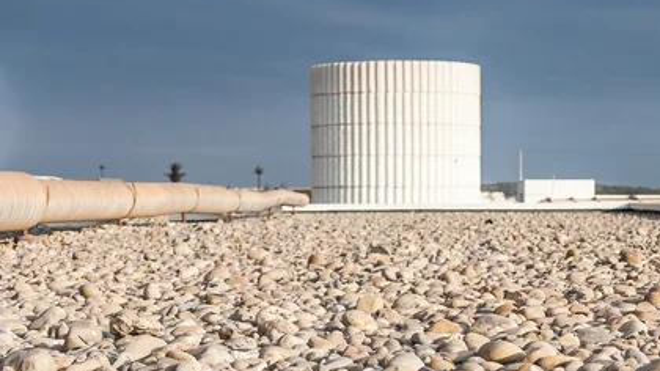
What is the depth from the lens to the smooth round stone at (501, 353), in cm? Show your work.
Edges: (480, 348), (524, 356)
Real size across the view ≈ 18.0 cm
Size in pixels = √((524 - 480)² + (356 - 348)²) = 45 px
Focal length ≈ 1040 px
Depth = focal length · real size / size in pixels = 1040 · 18.0 / 45 = 416.0 cm
